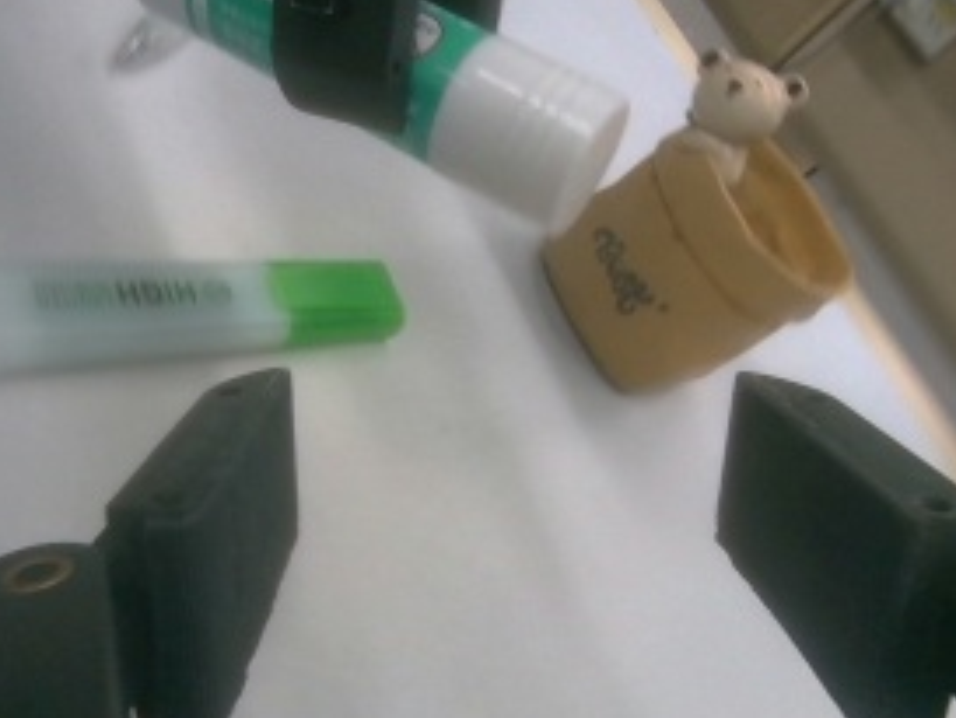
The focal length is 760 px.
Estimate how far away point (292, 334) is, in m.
0.203
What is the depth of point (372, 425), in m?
0.214
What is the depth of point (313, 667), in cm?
17.1
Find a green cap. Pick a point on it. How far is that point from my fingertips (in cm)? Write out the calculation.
Where the fingertips would meet: at (500, 415), depth ≈ 11.2 cm
Green cap: at (334, 295), depth ≈ 21.2 cm
Forward = object depth − fingertip depth = 21.2 − 11.2 = 10.0 cm
Right of the fingertips ≈ -3.8 cm
Down from the fingertips ≈ -2.7 cm
Straight-line distance = √(forward² + right² + down²) = √(10.0² + (-3.8)² + (-2.7)²) = 11.0 cm
